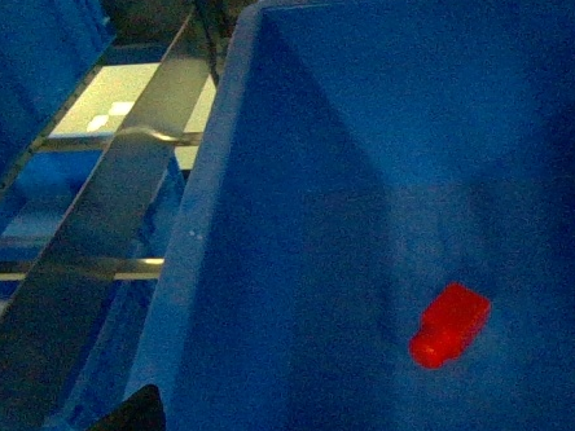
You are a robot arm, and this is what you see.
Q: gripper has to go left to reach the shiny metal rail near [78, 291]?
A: yep
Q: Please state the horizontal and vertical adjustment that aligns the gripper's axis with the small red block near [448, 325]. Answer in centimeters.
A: right 6.8 centimeters, then down 12.5 centimeters
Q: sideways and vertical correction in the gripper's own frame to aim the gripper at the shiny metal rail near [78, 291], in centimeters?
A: left 23.7 centimeters, then down 16.4 centimeters
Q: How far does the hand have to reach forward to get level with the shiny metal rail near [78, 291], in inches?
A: 12.4 inches
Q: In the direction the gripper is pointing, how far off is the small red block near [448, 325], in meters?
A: 0.210 meters
